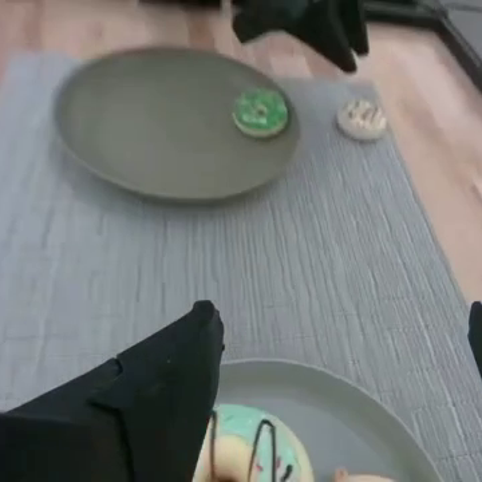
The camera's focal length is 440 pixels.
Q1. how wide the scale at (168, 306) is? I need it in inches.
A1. No scale in this image

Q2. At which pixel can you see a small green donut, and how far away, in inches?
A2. (261, 110), 15.2 inches

